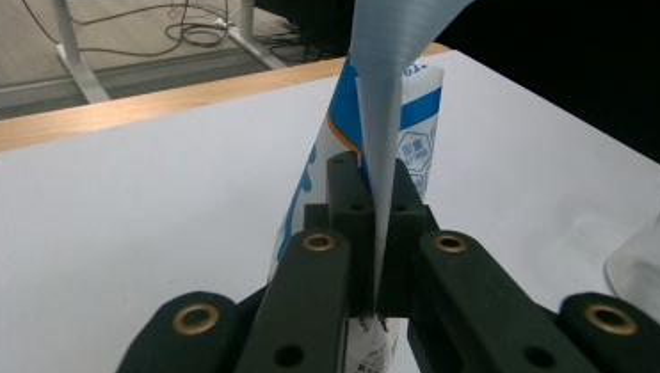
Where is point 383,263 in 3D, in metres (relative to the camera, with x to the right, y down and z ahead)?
(0.012, 0.017, 0.087)

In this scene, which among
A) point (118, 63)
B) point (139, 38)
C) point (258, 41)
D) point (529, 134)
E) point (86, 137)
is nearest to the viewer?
point (86, 137)

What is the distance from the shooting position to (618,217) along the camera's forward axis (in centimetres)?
35.8

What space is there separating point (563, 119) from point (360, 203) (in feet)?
1.666

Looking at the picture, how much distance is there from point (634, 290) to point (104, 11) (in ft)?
7.689

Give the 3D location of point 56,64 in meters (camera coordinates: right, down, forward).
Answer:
(-1.051, -0.468, 1.497)

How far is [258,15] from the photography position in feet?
7.465

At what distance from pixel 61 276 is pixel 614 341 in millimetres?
247

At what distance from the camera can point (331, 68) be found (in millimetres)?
506

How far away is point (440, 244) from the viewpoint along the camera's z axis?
77 mm

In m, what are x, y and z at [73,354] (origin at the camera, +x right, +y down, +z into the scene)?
(-0.123, 0.081, 0.185)

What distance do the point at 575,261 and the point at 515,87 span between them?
31.2 centimetres

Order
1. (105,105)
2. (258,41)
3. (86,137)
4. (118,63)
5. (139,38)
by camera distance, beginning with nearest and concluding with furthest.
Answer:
(86,137), (105,105), (118,63), (139,38), (258,41)

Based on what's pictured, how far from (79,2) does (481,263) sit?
95.86 inches

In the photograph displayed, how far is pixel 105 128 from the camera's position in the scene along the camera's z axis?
30.9 cm

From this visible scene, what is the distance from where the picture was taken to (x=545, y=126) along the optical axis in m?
0.465

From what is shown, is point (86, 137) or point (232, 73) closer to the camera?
point (86, 137)

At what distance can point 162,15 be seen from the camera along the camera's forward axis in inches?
81.79

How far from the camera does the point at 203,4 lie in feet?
7.210

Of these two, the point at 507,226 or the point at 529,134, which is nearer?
the point at 507,226

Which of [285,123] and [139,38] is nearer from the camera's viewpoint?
[285,123]

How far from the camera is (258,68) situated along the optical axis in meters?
1.870

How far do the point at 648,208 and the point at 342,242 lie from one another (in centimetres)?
43.9
